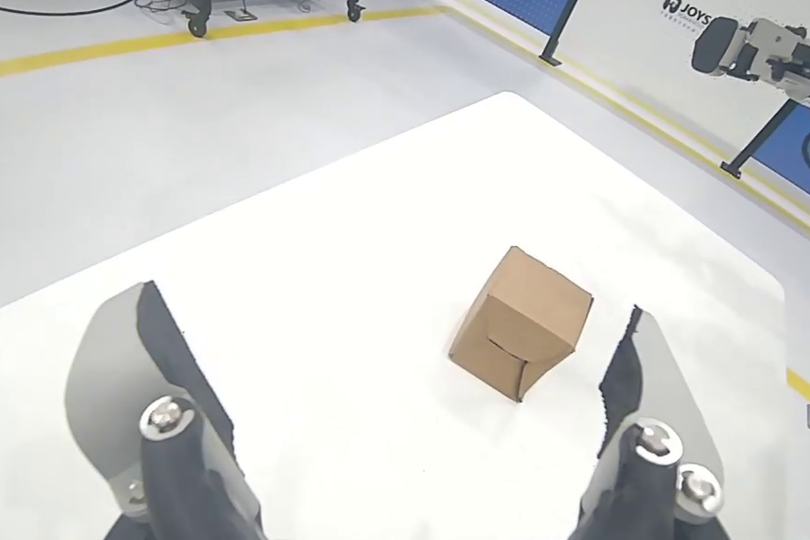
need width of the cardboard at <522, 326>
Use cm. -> 8.1 cm
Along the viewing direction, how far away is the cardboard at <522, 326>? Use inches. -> 13.1 in
